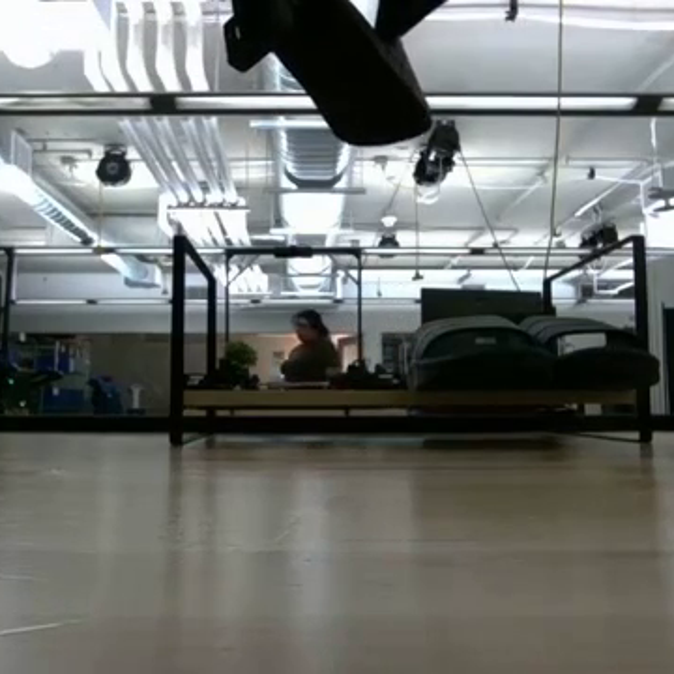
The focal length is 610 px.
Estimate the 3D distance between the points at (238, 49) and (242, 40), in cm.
0.7
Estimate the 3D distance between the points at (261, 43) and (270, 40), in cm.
0.7
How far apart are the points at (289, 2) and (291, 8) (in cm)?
0.5
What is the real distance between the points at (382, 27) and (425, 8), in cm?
4.5
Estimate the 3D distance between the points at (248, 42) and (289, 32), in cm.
3.1
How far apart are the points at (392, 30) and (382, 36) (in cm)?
1.5
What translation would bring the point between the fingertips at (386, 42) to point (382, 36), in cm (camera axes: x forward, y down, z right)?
-1.5, 0.1, -0.6
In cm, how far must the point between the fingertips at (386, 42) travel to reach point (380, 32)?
1.8
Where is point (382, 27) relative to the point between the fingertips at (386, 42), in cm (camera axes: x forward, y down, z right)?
-2.1, -0.5, -0.7
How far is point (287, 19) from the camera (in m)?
0.432
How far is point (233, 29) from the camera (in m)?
0.449
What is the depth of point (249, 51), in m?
0.452
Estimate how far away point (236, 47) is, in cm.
44.9
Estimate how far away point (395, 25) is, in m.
0.605
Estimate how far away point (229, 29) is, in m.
0.452
